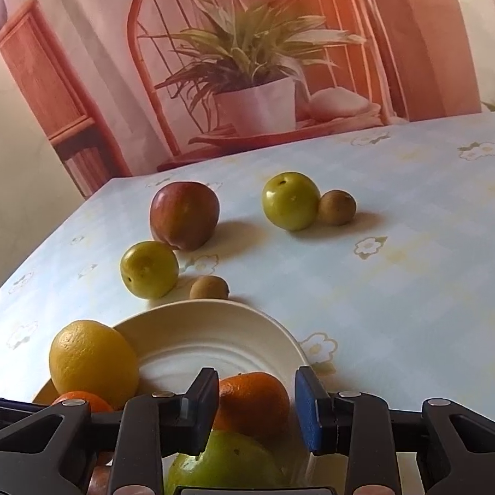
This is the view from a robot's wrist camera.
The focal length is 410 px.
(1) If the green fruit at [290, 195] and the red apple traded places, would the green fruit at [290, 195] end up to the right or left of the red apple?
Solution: Left
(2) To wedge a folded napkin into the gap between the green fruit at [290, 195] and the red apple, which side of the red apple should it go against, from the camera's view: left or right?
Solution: Right
